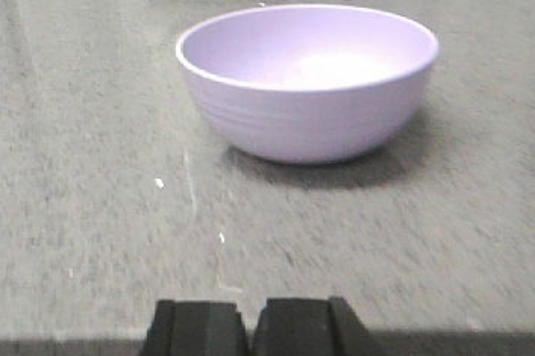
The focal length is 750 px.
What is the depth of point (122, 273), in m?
0.312
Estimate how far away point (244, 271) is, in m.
0.310
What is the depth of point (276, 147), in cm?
36.3
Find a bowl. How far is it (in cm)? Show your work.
Position in the image: (291, 103)
Edges: (187, 84), (425, 84)
Size in the image = 425 − 187 = 238 px
True size ≈ 11.3 cm
Depth = focal length × true size ÷ size in the image = 750 × 11.3 ÷ 238 = 35.6 cm
